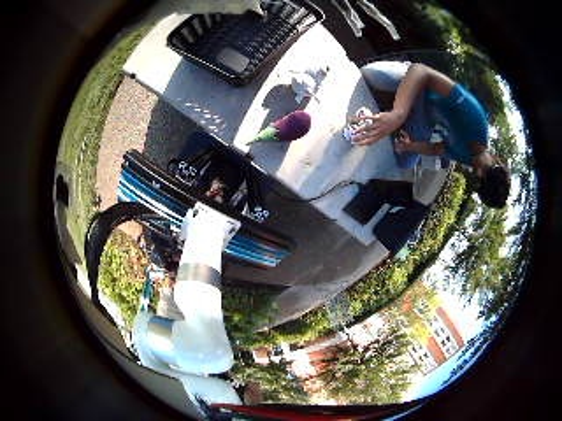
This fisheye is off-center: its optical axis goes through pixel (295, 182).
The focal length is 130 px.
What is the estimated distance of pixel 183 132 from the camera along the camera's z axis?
0.68 m

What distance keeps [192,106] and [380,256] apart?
4589 millimetres

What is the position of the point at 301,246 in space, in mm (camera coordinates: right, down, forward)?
(100, 658, 1604)

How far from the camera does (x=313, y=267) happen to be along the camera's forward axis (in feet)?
6.58

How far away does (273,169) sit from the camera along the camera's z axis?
1.664 ft

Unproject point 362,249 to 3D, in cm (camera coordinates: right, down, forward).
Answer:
(140.4, 112.7, 236.8)

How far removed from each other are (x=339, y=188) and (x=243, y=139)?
498 mm

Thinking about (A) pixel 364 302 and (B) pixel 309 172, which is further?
(A) pixel 364 302

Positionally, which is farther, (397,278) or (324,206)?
(397,278)

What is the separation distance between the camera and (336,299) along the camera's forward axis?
2.63 metres

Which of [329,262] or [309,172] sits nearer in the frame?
[309,172]

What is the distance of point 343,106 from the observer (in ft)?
1.49

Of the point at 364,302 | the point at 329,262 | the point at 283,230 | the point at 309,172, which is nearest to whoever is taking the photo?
the point at 309,172

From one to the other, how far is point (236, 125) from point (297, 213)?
104.6cm

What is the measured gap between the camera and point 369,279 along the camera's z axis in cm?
344.4

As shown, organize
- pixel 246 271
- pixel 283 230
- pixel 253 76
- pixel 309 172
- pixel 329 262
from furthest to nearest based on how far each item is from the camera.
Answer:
pixel 329 262 > pixel 246 271 > pixel 283 230 > pixel 309 172 > pixel 253 76

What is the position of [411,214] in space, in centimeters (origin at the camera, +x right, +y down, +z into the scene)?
(89.8, 15.6, 77.6)

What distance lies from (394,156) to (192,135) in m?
1.14

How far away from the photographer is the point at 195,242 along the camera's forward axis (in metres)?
0.24

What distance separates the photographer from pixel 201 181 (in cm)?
56.3

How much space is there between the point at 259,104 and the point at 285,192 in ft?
2.61

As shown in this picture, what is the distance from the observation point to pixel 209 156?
401 millimetres

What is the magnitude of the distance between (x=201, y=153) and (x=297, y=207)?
1021 millimetres
